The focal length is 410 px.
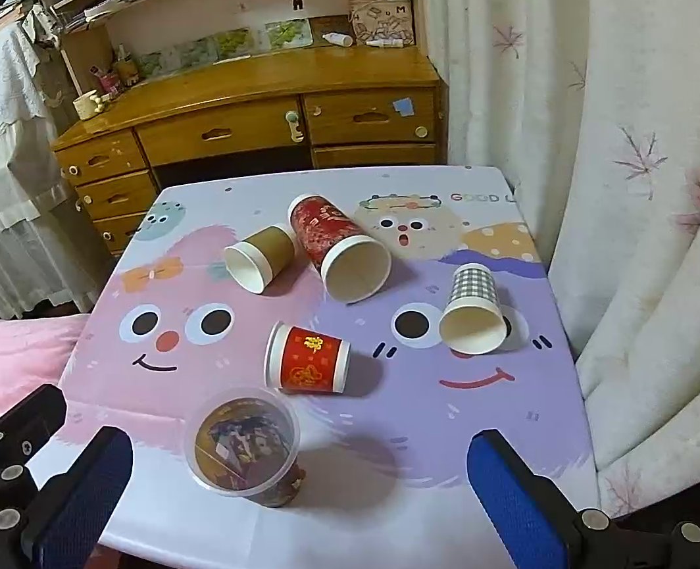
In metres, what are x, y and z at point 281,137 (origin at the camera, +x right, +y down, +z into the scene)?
(-0.180, -0.413, 1.064)

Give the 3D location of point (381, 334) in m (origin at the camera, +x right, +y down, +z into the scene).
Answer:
(0.038, 0.058, 0.475)

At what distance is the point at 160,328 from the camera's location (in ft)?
1.65

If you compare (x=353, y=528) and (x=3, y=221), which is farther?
(x=3, y=221)

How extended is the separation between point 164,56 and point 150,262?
4.164 ft

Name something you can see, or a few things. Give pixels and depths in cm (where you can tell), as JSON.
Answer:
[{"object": "tall red cup", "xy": [339, 248], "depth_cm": 46.2}, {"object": "clear plastic cup", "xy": [244, 446]}, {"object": "checked cup", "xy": [474, 300], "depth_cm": 41.3}, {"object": "small red cup", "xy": [308, 359], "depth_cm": 38.7}, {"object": "brown cup", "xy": [257, 260], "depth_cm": 49.7}]

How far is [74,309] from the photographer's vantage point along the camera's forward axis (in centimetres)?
141.3

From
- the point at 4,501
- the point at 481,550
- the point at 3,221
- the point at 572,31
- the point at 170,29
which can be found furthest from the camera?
the point at 170,29

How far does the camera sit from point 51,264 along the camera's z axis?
49.25 inches

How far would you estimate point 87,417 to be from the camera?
0.41 m

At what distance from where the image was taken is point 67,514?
0.06m

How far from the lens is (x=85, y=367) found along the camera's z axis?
0.46m

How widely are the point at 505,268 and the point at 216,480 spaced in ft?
1.49

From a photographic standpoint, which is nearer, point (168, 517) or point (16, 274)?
point (168, 517)

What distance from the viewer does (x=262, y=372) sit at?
0.44 meters

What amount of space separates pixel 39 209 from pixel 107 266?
16.00 inches

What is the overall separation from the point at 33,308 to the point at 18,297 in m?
0.09

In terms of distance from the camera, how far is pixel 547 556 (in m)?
0.07
